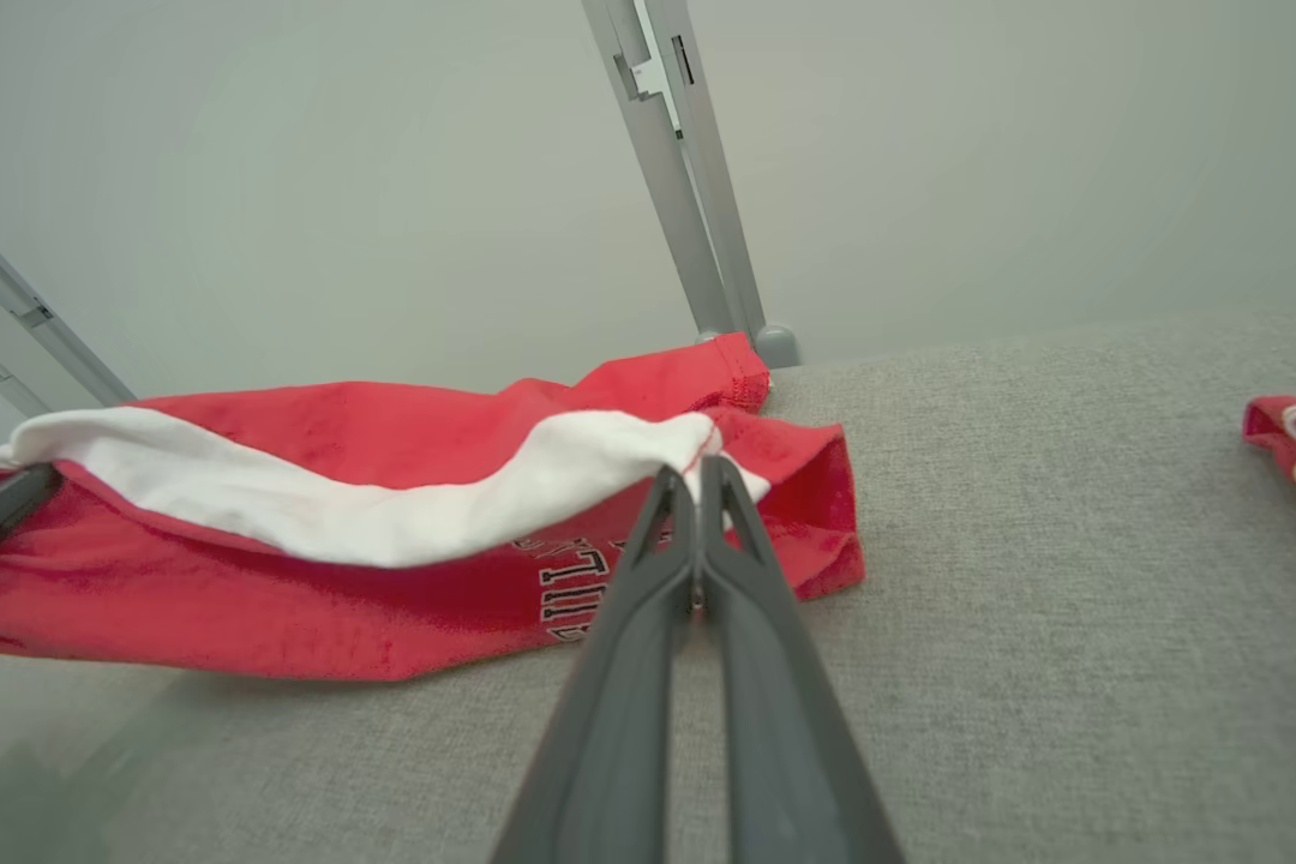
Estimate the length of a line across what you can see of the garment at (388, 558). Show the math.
Physical size ≈ 10.4 cm
Opposite edges: (369, 383), (402, 679)
Size in pixels = √((402 − 369)² + (679 − 383)²) = 298 px
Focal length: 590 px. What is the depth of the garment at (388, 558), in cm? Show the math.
Depth = focal length × physical size ÷ size in pixels = 590 × 10.4 ÷ 298 = 20.6 cm
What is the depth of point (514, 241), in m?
0.615
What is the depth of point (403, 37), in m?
0.506
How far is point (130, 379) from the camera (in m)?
0.951
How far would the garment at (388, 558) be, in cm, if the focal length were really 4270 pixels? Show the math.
Depth = focal length × physical size ÷ size in pixels = 4270 × 10.4 ÷ 298 = 149.0 cm
